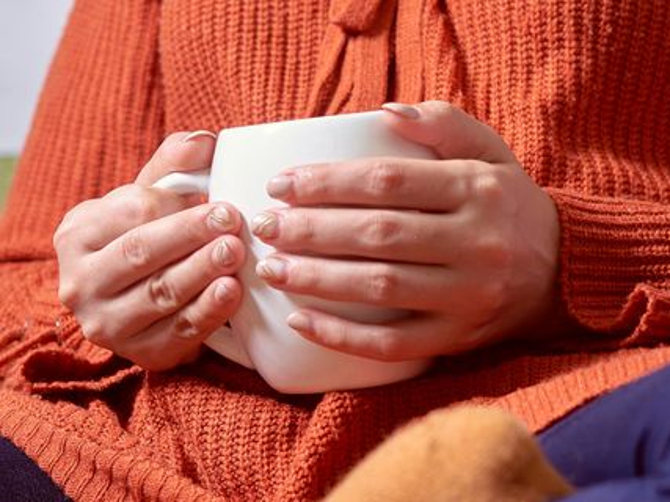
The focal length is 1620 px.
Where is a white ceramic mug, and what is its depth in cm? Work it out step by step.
Pixel: (267, 303)
Opposite edges: (286, 121), (305, 391)
Apparent size = √((305 - 286)² + (391 - 121)²) = 271 px
Physical size ≈ 12.5 cm
Depth = focal length · physical size / apparent size = 1620 · 12.5 / 271 = 74.7 cm
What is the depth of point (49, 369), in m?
0.883
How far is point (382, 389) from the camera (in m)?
0.785
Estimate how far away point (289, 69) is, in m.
0.947
